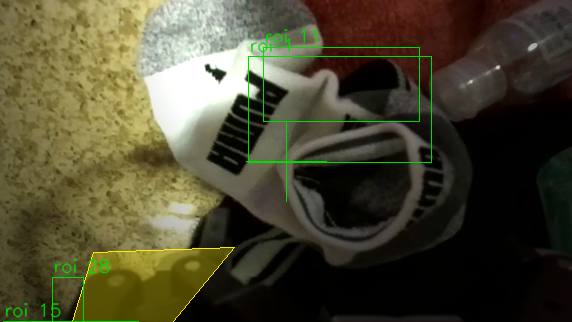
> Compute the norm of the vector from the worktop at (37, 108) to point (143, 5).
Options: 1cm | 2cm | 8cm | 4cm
8cm
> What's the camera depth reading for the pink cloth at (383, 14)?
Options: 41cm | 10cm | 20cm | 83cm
20cm
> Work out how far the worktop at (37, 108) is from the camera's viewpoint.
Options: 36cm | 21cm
21cm
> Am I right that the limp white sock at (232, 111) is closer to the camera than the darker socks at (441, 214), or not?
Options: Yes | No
No
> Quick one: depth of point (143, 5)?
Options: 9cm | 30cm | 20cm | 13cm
20cm
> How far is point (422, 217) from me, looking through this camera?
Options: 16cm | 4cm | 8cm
16cm
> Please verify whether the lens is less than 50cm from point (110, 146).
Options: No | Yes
Yes
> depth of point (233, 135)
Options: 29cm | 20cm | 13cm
20cm
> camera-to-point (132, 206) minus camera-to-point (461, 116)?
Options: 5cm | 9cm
5cm
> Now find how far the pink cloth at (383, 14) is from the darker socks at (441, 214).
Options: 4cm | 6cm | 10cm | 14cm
10cm
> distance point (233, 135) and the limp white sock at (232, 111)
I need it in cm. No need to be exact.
1cm.
